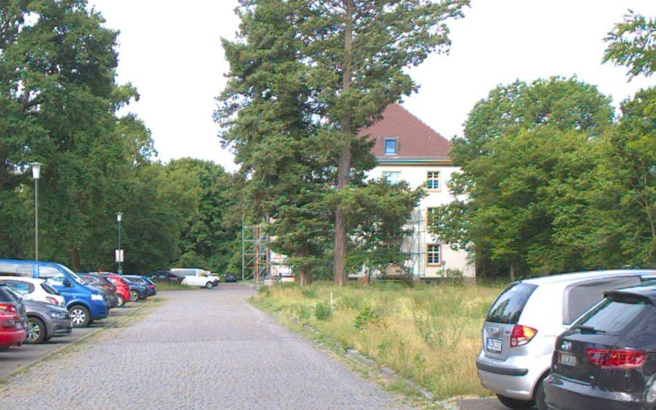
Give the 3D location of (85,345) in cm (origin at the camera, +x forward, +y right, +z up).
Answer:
(2506, -557, -308)

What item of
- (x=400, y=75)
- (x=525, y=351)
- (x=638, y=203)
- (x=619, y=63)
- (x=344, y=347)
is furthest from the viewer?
(x=400, y=75)

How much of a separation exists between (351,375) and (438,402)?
11.3 ft

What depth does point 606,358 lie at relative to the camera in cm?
899

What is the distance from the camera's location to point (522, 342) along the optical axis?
38.0ft

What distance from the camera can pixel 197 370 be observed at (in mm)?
17441

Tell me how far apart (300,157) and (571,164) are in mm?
18260

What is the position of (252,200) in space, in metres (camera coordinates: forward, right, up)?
(75.48, -5.15, 0.30)

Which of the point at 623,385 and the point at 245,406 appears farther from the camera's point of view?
the point at 245,406

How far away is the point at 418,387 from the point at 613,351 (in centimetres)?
630

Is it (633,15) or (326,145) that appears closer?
(633,15)

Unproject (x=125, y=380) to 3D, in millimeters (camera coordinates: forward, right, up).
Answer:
(15841, -2928, -2415)

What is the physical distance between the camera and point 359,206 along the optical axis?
228 ft

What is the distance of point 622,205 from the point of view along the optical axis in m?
66.7

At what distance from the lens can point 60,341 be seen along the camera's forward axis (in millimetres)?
26043

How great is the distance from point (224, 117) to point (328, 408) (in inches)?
2671

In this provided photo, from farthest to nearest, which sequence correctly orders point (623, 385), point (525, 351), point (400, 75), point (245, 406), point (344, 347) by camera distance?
1. point (400, 75)
2. point (344, 347)
3. point (245, 406)
4. point (525, 351)
5. point (623, 385)

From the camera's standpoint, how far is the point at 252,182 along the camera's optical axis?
76.0m

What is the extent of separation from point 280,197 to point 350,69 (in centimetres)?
927

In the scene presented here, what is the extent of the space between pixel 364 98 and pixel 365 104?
0.45 m

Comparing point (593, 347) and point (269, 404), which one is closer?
point (593, 347)

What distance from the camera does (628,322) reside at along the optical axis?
9.14 metres

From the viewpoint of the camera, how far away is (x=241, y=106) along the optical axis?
8005 centimetres
